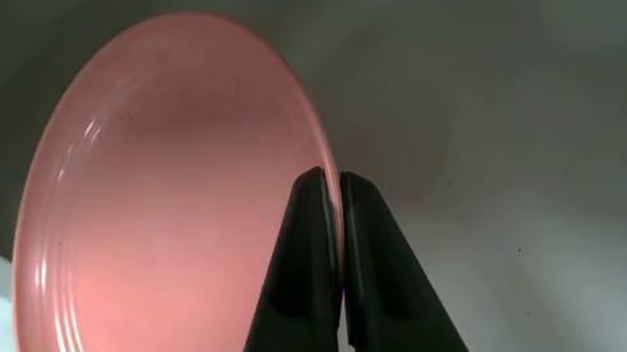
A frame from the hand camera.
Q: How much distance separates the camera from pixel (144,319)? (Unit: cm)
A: Roughly 15.4 cm.
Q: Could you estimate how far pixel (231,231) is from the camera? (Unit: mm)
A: 141 mm or so.
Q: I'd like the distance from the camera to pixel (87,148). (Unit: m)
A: Somewhere near 0.171 m.
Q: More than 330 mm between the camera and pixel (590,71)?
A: Nope.
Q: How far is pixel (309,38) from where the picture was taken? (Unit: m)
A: 0.323 m.
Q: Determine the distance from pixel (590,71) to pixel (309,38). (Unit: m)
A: Somewhere around 0.180 m.
